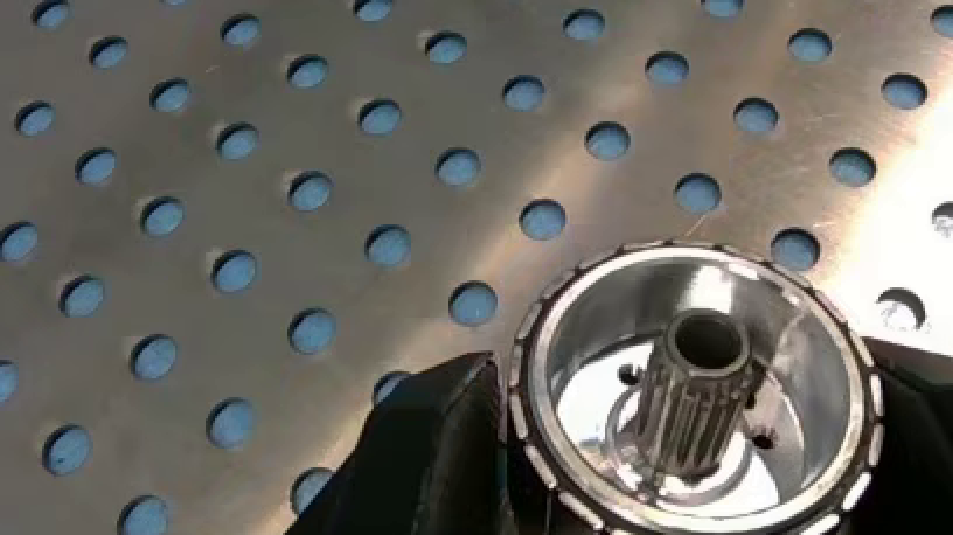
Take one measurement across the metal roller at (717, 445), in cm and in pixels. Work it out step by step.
True span ≈ 3.6 cm
Edges: (510, 445), (879, 445)
Span in the image = 879 − 510 = 369 px
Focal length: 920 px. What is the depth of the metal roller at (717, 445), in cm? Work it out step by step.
Distance = focal length × true span ÷ span in the image = 920 × 3.6 ÷ 369 = 9.0 cm
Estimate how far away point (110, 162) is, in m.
0.137
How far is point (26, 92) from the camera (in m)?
0.145
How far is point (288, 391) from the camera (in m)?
0.116
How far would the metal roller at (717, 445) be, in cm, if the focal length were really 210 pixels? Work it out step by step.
Distance = focal length × true span ÷ span in the image = 210 × 3.6 ÷ 369 = 2.0 cm
